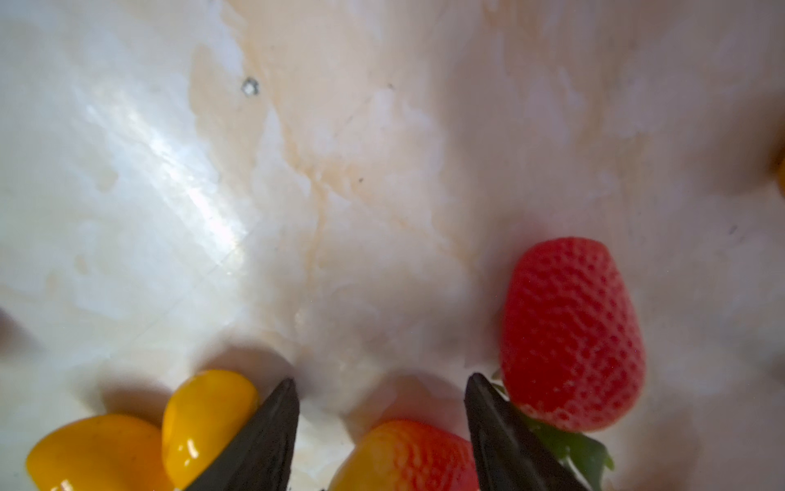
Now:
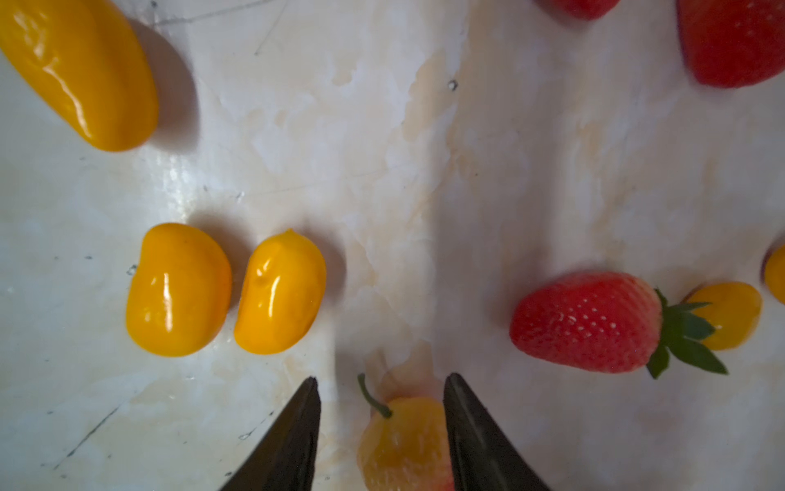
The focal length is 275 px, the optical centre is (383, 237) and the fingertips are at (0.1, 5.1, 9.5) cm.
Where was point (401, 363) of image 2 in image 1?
[374, 407]
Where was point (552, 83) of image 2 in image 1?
out of view
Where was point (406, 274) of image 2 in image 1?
[342, 330]
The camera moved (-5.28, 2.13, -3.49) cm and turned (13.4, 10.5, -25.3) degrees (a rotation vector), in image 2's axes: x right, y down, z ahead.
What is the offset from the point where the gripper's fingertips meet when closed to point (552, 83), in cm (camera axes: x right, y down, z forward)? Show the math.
In image 1: out of view, so can't triangulate
Depth by eye: about 10.6 cm
Right of the camera: about 6.6 cm
Down from the camera: about -5.5 cm
Offset = (right, down, depth) - fingertips = (6.6, -5.5, 10.6) - (0.1, 5.1, 9.5) = (6.5, -10.6, 1.1) cm
Between the fingers? no
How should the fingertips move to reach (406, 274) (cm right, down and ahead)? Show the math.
In image 1: (342, 330)
Lens distortion: small
Without the rotation = (342, 330) rotated by (-13.4, -10.5, 25.3) degrees = (223, 371)
Parallax in x = 223 - 406 = -183 px
Pixels from centre = 223 - 383 = -160 px
Depth = (focal length * move right - pixels from centre * move ahead) / parallax = (275 * (-5.28) - (-160) * (-3.49)) / (-183) = (-1452 - 558.4) / (-183) = -2010.4 / (-183) = 11.0 cm
Right of the camera = (x - centre x) * depth / focal length = (406 - 383) * 11.0 / 275 = 0.9 cm
Down from the camera = (y - centre y) * depth / focal length = (274 - 237) * 11.0 / 275 = 1.5 cm
Offset = (right, down, depth) - fingertips = (0.9, 1.5, 11.0) - (0.1, 5.1, 9.5) = (0.8, -3.6, 1.5) cm
Between the fingers? no
